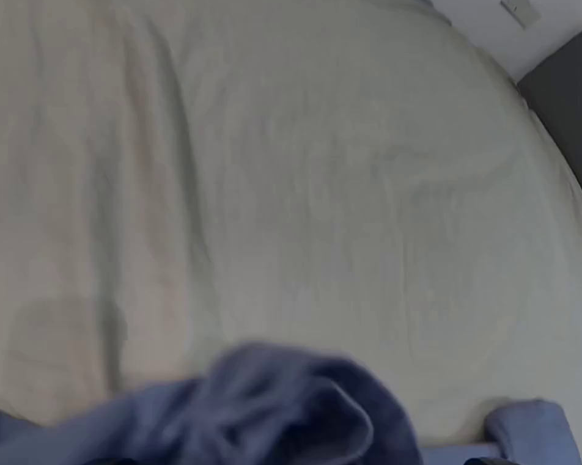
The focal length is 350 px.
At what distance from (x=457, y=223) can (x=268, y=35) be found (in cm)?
24.0

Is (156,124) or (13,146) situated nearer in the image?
(13,146)

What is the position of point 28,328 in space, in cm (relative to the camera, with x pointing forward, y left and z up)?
(10.6, 10.2, -3.2)

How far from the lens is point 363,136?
0.905 feet

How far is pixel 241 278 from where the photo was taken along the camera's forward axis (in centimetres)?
16.1

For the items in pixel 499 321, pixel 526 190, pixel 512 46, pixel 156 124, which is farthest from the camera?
pixel 512 46

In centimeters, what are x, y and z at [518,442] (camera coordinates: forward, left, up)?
(16.0, -14.7, -12.7)

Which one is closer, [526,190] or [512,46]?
[526,190]

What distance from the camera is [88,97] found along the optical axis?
0.169 metres

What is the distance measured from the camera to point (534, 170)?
0.601 meters

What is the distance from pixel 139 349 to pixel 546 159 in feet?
3.367

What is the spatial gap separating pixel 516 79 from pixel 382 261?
5.085 feet

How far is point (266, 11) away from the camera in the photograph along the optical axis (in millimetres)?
317

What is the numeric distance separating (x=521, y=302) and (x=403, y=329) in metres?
0.193

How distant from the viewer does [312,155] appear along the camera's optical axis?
0.755 feet

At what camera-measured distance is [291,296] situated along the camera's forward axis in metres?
0.170

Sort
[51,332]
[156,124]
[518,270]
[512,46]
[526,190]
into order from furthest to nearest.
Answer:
[512,46] → [526,190] → [518,270] → [156,124] → [51,332]

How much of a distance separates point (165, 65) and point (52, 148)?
0.099 metres

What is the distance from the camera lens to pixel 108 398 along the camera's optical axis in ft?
0.357

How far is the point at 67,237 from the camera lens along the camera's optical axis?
13.1 cm

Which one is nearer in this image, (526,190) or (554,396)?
(554,396)

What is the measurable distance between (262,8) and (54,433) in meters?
0.383

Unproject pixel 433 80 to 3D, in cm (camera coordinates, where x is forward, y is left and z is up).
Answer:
(47.2, -20.7, 23.6)
